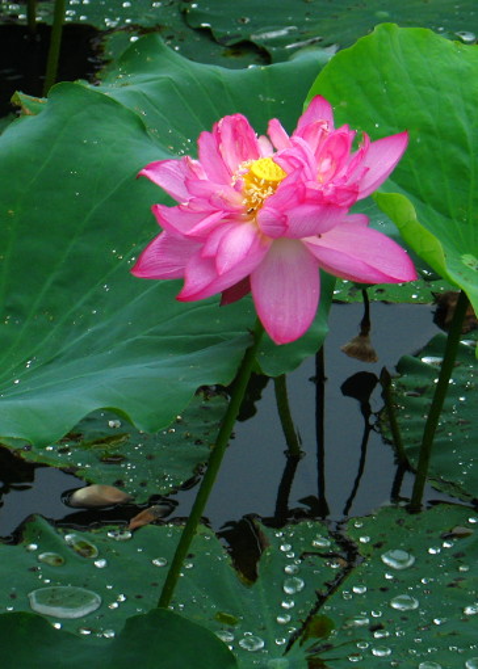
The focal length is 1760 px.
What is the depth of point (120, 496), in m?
1.808
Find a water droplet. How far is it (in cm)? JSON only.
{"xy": [65, 601], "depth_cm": 157.4}
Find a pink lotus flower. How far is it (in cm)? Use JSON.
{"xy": [273, 218], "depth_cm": 128.5}
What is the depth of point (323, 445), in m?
1.944
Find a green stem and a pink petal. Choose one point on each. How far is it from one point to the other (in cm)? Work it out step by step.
Green stem: at (210, 468), depth ≈ 143.1 cm
Pink petal: at (361, 255), depth ≈ 132.5 cm
Offset across the image ≈ 20.5 cm
Depth offset = 143.1 - 132.5 = 10.6 cm
Distance = sqrt(offset across the image^2 + depth offset^2) = sqrt(20.5^2 + 10.6^2) = 23.1 cm
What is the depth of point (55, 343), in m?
1.512
